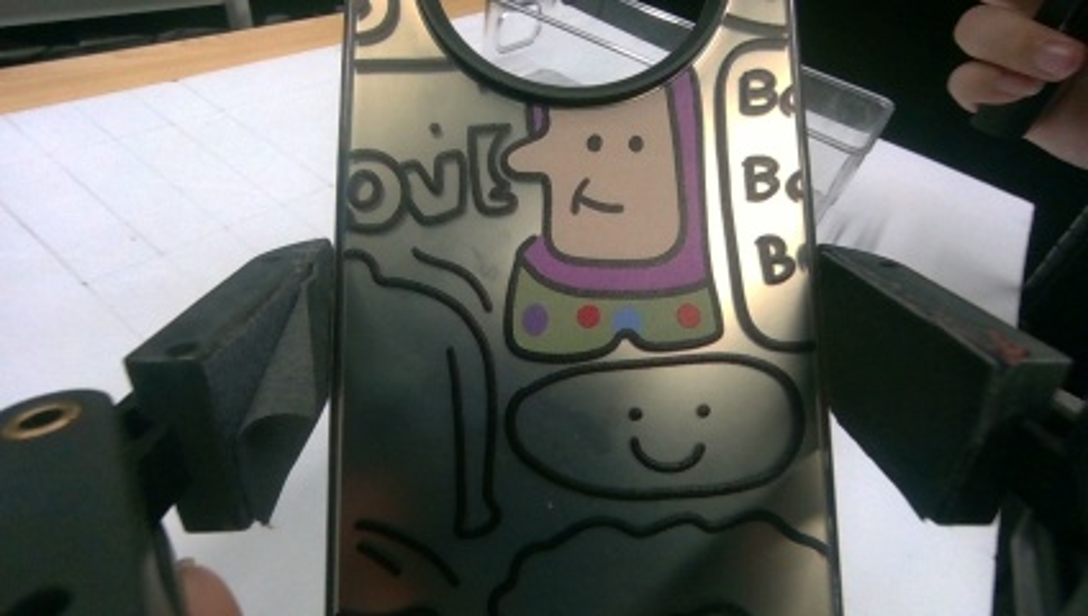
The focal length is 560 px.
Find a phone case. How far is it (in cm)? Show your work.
Pixel: (583, 458)
Edges: (337, 308), (809, 308)
Size in the image = 809 − 337 = 472 px
Actual size ≈ 7.2 cm
Depth = focal length × actual size ÷ size in the image = 560 × 7.2 ÷ 472 = 8.5 cm
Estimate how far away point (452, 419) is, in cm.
8.2
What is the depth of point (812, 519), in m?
0.082
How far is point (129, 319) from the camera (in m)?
0.218
